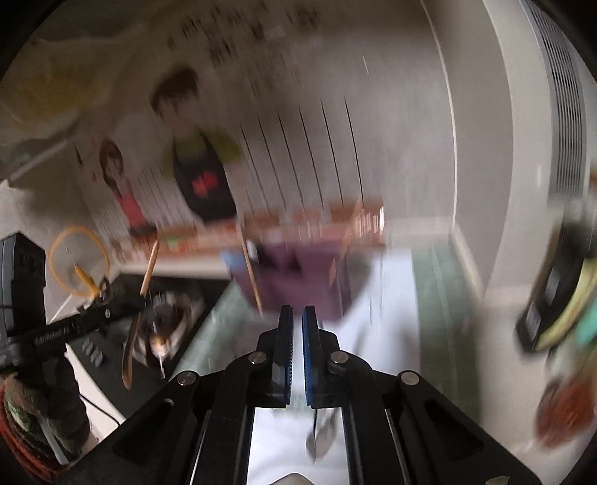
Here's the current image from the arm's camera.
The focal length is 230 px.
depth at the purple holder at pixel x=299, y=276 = 30.7 cm.
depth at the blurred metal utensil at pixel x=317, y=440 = 20.8 cm.
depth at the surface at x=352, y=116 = 33.2 cm.
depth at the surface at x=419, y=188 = 37.1 cm.
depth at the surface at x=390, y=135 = 33.3 cm.
